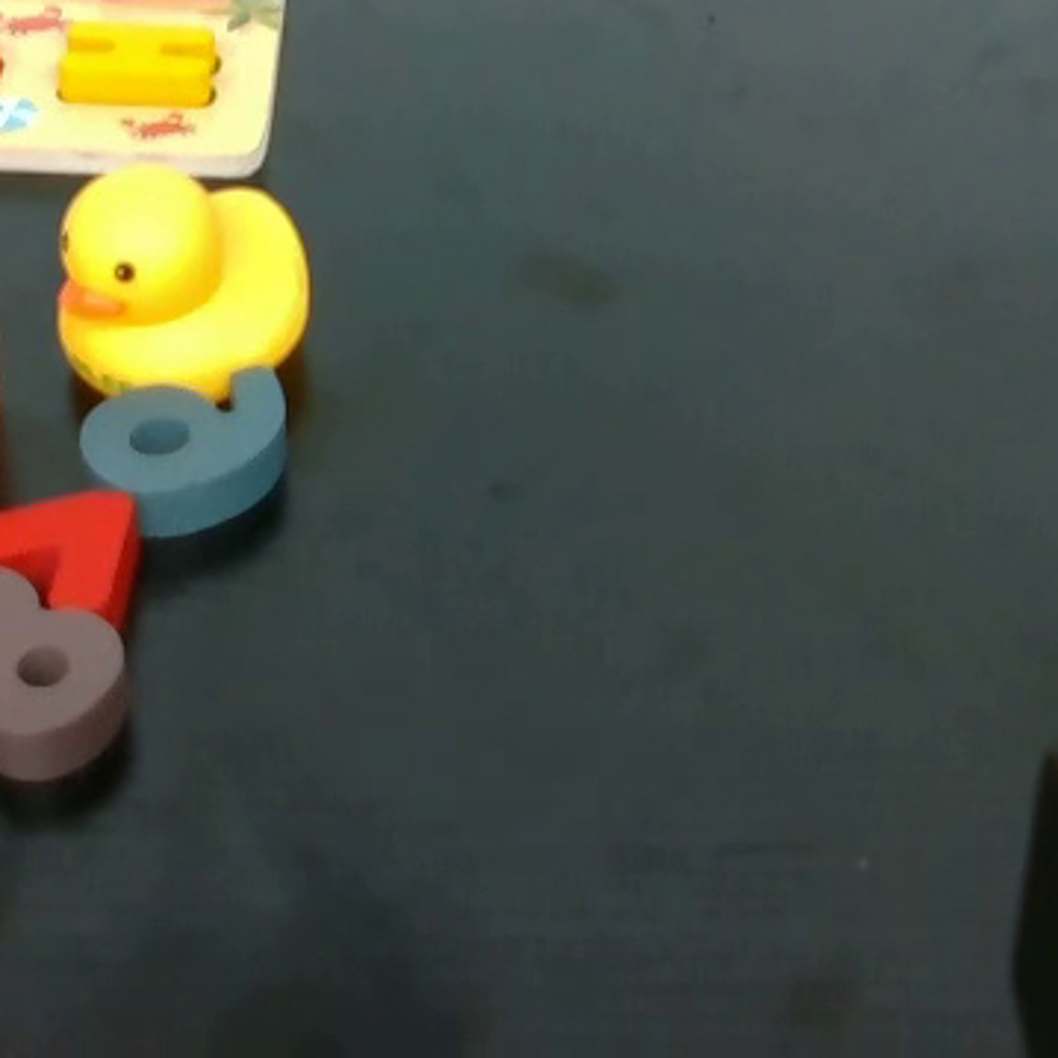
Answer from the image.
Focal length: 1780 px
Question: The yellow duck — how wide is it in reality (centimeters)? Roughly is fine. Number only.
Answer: 4

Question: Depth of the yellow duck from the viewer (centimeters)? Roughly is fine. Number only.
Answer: 30

